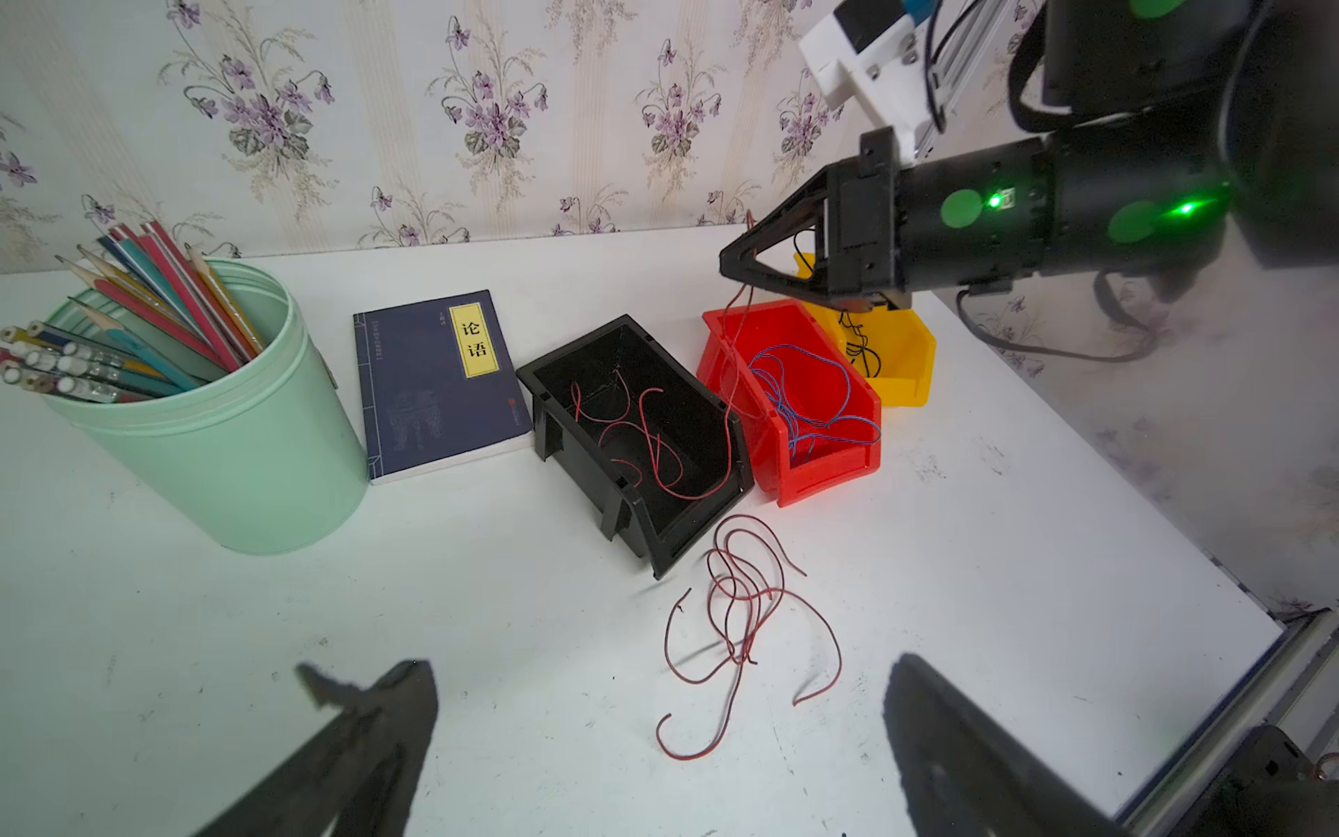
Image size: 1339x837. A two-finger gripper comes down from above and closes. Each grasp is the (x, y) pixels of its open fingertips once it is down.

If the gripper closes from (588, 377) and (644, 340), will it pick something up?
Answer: No

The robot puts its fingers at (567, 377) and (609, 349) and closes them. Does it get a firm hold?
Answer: No

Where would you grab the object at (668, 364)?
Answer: [[643, 460], [715, 541]]

